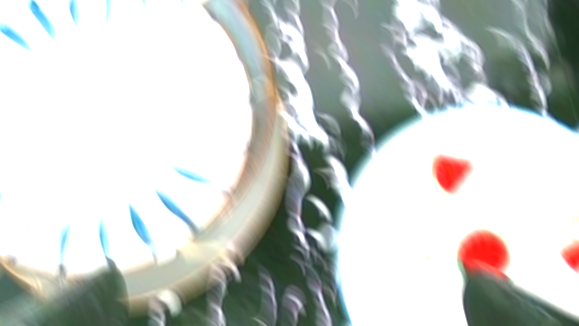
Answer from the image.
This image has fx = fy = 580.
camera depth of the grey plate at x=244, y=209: 15 inches
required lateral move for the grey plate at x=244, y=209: left
